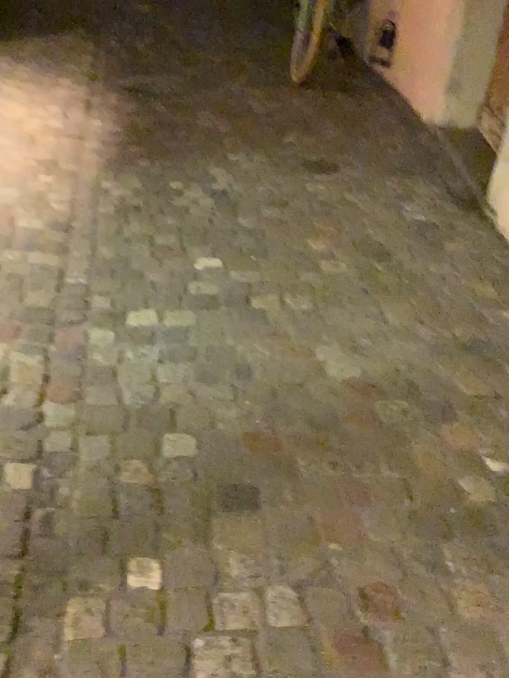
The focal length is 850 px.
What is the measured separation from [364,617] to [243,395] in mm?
765

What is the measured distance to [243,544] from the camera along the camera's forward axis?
1763mm

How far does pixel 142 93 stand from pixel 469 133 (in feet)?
5.80

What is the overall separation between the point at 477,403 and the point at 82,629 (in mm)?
1197

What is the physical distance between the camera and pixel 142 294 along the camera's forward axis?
2.74 meters

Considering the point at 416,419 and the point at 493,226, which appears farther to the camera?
the point at 493,226

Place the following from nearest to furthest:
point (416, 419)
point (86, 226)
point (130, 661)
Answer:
point (130, 661), point (416, 419), point (86, 226)

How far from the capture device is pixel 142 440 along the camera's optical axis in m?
2.06

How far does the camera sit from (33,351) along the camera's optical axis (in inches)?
93.4

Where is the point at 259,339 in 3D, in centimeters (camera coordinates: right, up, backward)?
(1, 0, -252)

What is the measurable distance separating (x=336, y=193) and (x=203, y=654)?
2.52 m

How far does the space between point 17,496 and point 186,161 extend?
7.82 feet

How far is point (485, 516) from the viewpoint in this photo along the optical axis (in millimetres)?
1875

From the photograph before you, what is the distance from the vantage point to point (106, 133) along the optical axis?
4123 mm

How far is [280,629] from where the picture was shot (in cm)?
158

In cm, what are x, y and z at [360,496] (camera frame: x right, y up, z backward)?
(23, -35, -191)

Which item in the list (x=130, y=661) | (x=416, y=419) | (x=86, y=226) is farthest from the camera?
(x=86, y=226)

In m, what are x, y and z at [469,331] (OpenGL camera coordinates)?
(0.66, 0.03, -2.62)

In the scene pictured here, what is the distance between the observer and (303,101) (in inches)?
185

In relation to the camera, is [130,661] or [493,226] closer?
[130,661]

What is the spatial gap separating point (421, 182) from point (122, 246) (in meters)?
1.57

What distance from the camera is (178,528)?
70.8 inches
